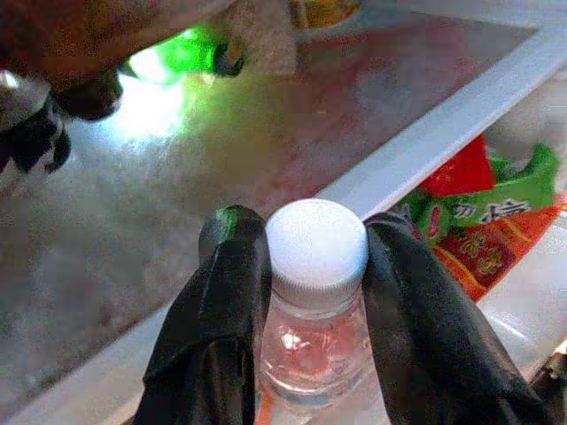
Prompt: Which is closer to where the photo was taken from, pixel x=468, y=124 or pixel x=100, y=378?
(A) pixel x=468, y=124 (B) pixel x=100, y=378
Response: (B)

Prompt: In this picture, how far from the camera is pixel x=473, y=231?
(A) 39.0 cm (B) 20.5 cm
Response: (A)

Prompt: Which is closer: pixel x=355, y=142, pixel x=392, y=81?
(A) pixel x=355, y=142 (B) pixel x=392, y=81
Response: (A)

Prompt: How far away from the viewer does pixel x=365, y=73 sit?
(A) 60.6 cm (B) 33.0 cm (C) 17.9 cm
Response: (B)

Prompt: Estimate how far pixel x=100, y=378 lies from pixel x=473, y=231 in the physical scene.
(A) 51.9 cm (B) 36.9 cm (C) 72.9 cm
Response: (B)

